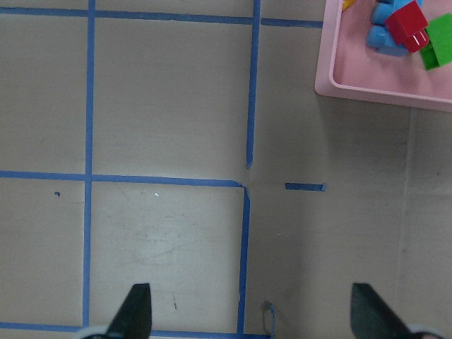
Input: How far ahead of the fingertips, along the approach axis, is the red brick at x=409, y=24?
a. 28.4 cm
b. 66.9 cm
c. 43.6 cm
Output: a. 28.4 cm
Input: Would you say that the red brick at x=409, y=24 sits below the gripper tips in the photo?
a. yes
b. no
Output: b. no
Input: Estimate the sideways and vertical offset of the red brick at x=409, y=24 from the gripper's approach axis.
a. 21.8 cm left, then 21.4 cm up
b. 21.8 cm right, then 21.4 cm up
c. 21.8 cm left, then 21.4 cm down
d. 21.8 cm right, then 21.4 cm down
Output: b. 21.8 cm right, then 21.4 cm up
